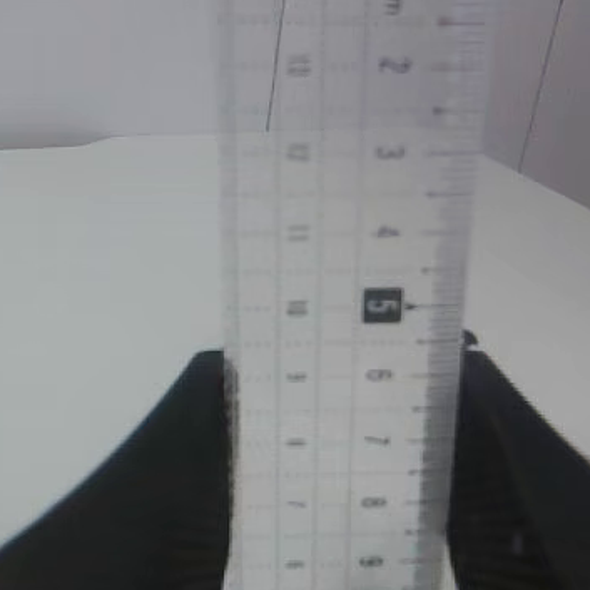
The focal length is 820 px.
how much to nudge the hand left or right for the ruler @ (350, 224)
right: 0.1 centimetres
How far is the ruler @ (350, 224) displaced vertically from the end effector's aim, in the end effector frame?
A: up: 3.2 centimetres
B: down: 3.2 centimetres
A: up: 3.2 centimetres
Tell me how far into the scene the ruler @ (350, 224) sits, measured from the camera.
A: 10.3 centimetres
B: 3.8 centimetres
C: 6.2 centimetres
A: 10.3 centimetres
